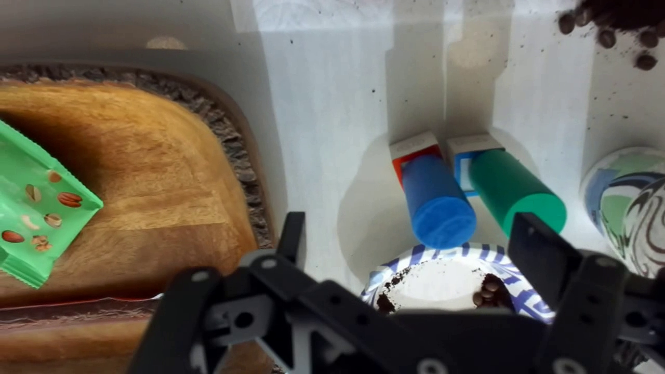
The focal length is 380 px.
viewer distance to the green block seen at (519, 192) - 6.9 inches
additional distance the spot at (531, 83) beyond the blue cylinder seen at (439, 208) - 2.4 inches
lens-to-spot at (575, 221) distance - 10.7 inches
the spot at (187, 252) vs the spot at (631, 16) closest - The spot at (631, 16)
the spot at (106, 207) depth (from camera) - 10.7 inches
lens-to-spot at (595, 298) distance - 3.6 inches
the spot at (405, 179) camera depth - 8.6 inches
